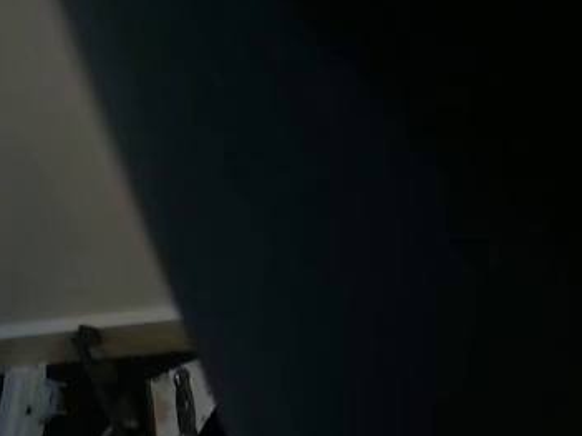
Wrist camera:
the surface at (133, 390) camera range: 0.82 m
range the surface at (528, 279) to the surface at (133, 390): 0.82 m
farther item, the surface at (528, 279) vs the surface at (27, 342): the surface at (27, 342)
closest between the surface at (67, 373) and the surface at (468, 267): the surface at (468, 267)
